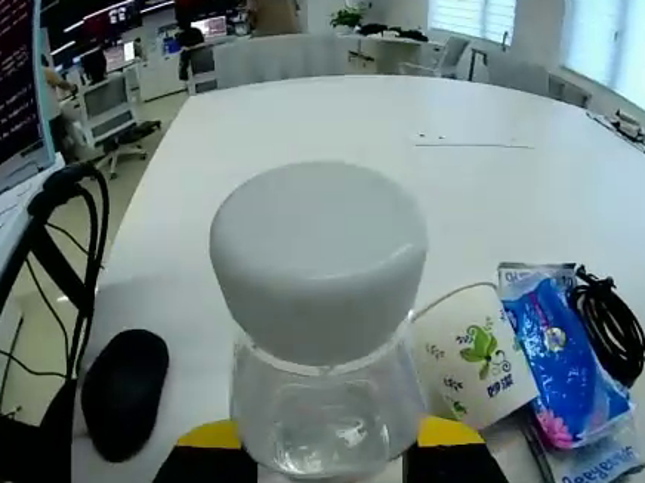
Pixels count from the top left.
Looking through the camera, the black mouse near (125, 392) is about 16 centimeters away.
Between the point at (267, 31) and the white table near (469, 180), the one closer to the camera is the white table near (469, 180).
Taking depth into account, the point at (462, 449) and the black mouse near (125, 392) are 21 centimeters apart.
Behind the point at (561, 443), at a greater camera distance, sits the point at (96, 347), by 9 centimeters.
Looking at the point at (540, 254) and the point at (462, 449), what sits nearer the lens is the point at (462, 449).
Of the two, the point at (540, 238) and the point at (326, 439), the one nearest the camera is the point at (326, 439).
